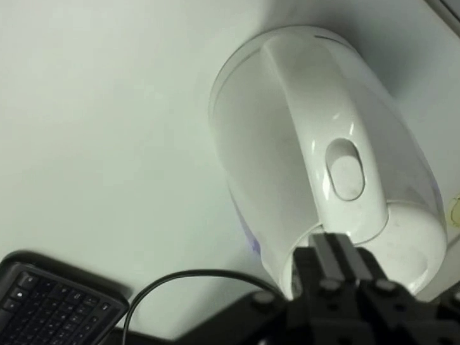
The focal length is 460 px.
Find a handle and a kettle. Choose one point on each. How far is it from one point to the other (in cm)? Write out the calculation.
Handle: pixel (331, 130), depth: about 23.3 cm
Kettle: pixel (328, 172), depth: about 23.5 cm
Difference in the image plane: about 2.0 cm
Depth difference = 23.5 - 23.3 = 0.2 cm
Total distance = sqrt(difference in the image plane^2 + depth difference^2) = sqrt(2.0^2 + 0.2^2) = 2.0 cm
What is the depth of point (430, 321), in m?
0.11
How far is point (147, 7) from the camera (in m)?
0.38
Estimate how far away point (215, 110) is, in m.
0.41
